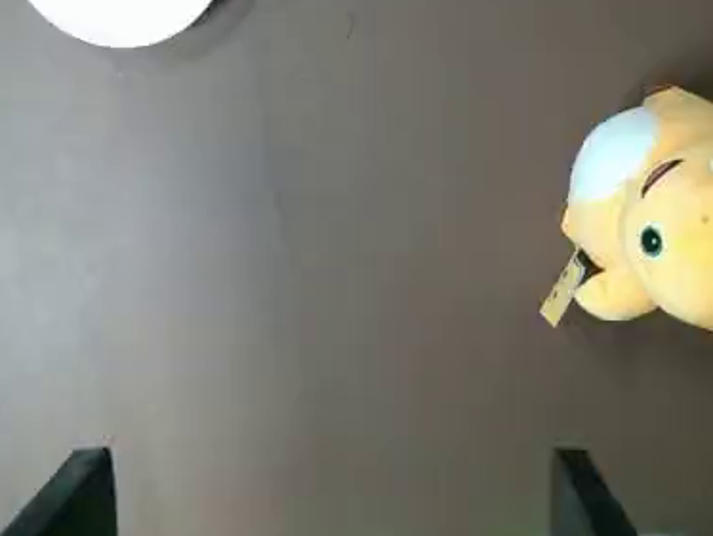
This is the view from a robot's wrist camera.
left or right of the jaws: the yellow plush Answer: Relative to my fingers, the yellow plush is on my right.
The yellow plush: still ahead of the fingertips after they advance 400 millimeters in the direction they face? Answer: no
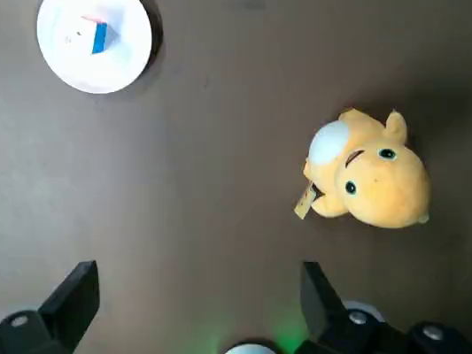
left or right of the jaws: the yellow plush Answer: Relative to my fingers, the yellow plush is on my right.
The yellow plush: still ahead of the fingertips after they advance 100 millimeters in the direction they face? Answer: yes
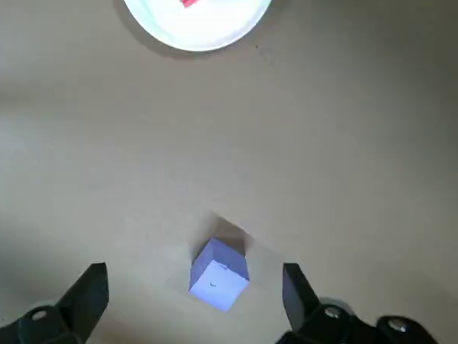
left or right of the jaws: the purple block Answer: Relative to my fingers, the purple block is on my right.
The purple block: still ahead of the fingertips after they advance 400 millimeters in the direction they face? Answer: no
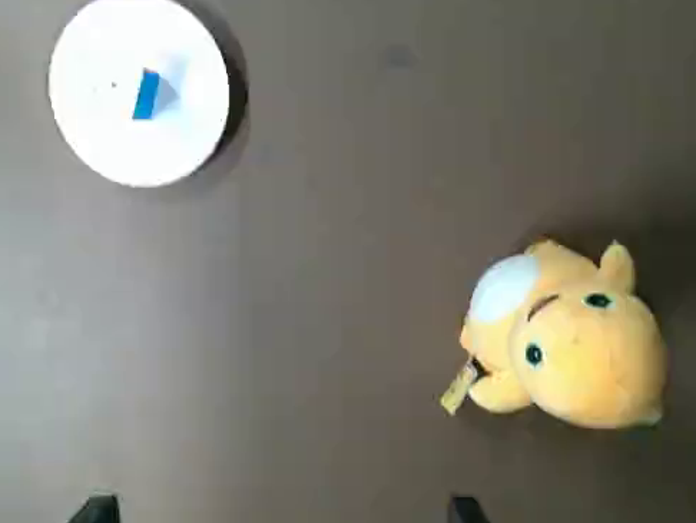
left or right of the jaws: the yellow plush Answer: Relative to my fingers, the yellow plush is on my right.
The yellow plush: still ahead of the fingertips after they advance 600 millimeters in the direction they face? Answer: no
